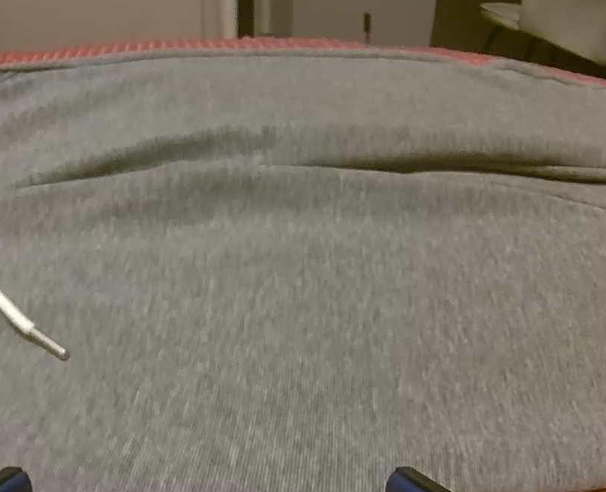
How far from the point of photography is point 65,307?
228mm

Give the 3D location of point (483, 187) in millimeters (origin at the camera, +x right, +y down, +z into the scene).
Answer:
(107, -37, 323)

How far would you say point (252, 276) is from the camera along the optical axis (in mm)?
255

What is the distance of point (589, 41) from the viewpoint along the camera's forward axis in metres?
1.378

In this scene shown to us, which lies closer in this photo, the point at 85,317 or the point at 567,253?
the point at 85,317

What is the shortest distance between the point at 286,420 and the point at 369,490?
0.131ft

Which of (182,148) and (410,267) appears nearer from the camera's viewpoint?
(410,267)

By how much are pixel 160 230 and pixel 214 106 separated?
5.71 inches

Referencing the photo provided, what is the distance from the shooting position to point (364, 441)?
19.2cm

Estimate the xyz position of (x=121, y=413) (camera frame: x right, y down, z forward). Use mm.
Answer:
(-65, 60, 189)

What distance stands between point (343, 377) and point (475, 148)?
0.693 feet

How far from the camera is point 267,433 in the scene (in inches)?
7.50

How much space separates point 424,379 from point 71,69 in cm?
40.7

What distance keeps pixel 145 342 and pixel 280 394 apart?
59 millimetres

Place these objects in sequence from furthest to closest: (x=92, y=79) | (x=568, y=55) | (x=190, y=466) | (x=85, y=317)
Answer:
(x=568, y=55) > (x=92, y=79) > (x=85, y=317) > (x=190, y=466)

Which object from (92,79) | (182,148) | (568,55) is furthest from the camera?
(568,55)

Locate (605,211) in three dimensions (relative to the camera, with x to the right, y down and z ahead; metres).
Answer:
(0.206, -0.031, 0.343)

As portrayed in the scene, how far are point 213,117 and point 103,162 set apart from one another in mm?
84

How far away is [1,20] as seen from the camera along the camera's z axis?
68.22 inches

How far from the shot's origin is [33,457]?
0.169m

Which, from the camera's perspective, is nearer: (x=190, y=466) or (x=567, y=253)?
(x=190, y=466)

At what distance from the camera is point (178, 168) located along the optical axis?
12.09 inches

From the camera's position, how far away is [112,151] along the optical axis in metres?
0.328
